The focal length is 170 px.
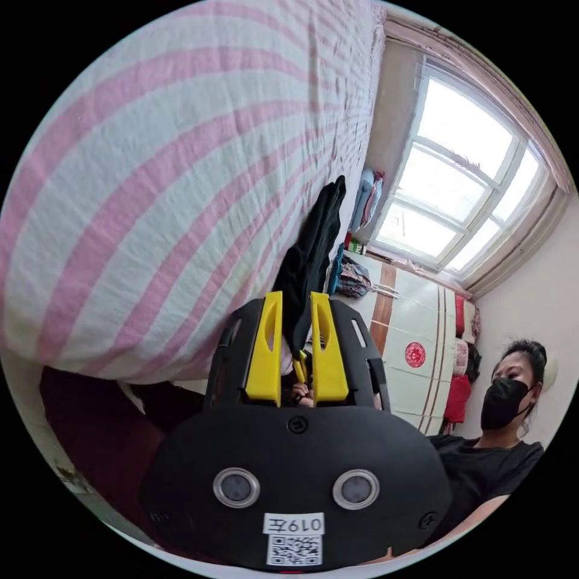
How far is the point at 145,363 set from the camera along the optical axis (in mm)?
85

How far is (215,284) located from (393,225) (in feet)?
10.827

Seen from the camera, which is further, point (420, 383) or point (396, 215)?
point (396, 215)

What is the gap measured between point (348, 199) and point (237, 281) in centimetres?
104.0

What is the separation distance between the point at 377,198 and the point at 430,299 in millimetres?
1895

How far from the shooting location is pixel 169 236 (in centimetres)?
6.7

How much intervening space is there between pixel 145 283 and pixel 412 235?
356.4 centimetres

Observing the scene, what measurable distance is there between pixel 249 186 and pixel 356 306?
239.1 centimetres

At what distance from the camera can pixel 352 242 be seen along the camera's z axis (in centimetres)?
277.4

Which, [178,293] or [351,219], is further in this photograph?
[351,219]

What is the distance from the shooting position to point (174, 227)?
2.69 inches

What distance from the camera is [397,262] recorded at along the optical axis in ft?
8.597

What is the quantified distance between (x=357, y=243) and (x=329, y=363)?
3.083 m

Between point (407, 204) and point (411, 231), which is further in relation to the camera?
point (411, 231)

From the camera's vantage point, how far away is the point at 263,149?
0.098 metres

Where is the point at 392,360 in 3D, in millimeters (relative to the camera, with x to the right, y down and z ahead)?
(1351, 906, 1916)

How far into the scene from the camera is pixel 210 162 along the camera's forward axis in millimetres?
67

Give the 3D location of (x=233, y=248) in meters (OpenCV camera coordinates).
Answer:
(-0.044, -0.034, 0.122)

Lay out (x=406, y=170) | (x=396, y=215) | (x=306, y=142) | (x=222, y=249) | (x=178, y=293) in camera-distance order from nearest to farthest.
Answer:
(x=178, y=293) < (x=222, y=249) < (x=306, y=142) < (x=406, y=170) < (x=396, y=215)

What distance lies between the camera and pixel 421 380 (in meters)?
1.752

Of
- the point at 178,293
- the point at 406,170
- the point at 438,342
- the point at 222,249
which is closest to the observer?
the point at 178,293

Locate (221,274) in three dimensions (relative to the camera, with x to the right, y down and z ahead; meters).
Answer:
(-0.053, -0.014, 0.122)

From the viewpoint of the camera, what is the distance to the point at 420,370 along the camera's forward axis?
1.819 meters
